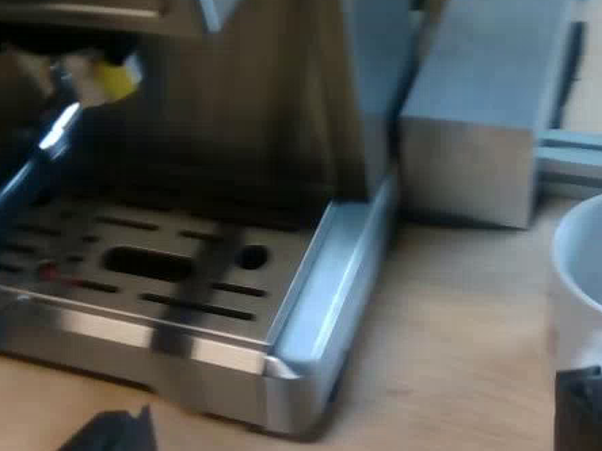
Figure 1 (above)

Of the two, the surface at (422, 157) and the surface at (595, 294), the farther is the surface at (422, 157).
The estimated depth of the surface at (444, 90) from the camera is 19 inches.
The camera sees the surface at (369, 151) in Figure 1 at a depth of 18 inches.
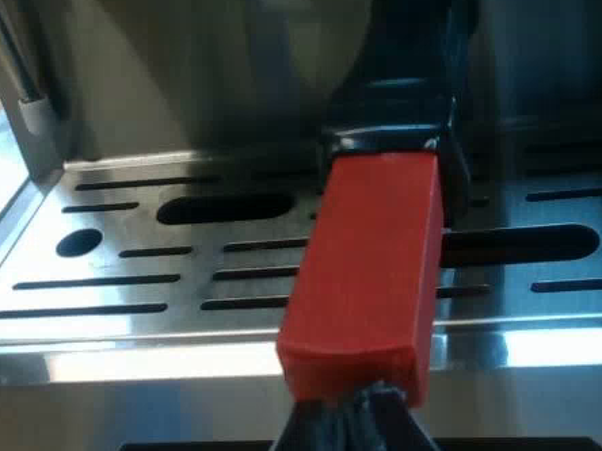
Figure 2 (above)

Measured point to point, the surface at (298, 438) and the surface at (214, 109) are 11 inches apart.
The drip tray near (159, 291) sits 12 inches from the camera.
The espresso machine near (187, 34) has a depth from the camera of 13 inches.
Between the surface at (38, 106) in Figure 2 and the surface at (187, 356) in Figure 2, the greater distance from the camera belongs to the surface at (38, 106) in Figure 2.
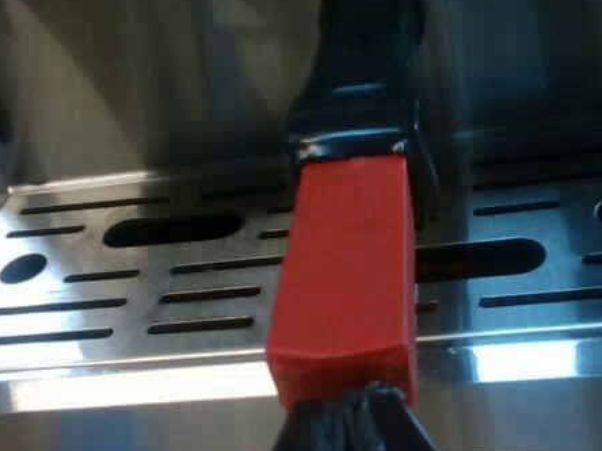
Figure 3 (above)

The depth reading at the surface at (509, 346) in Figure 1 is 18 inches.
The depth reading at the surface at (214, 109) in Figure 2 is 14 inches.
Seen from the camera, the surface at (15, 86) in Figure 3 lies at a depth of 14 inches.
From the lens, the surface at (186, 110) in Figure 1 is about 19 inches away.
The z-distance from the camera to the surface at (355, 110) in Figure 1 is 17 inches.
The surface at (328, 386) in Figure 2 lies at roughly 5 inches from the camera.
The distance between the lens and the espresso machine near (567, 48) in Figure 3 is 12 inches.
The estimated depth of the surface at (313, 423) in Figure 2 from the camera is 4 inches.
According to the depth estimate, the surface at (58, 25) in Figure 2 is 14 inches from the camera.
